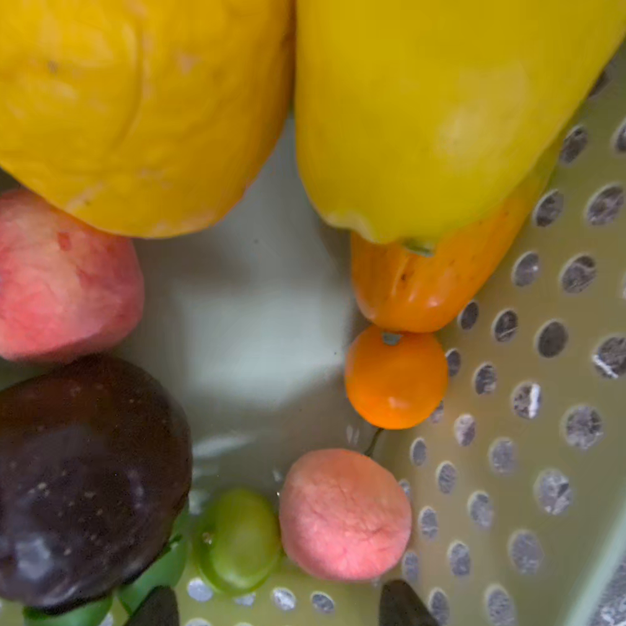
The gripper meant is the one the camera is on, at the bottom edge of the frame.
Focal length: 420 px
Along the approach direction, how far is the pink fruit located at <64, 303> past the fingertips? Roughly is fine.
3 cm
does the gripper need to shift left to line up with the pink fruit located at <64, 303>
yes
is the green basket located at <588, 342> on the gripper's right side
yes
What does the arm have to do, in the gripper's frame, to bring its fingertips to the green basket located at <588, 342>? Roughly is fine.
right: 7 cm / up: 5 cm / forward: 2 cm
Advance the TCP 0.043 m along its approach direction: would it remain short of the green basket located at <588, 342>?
no
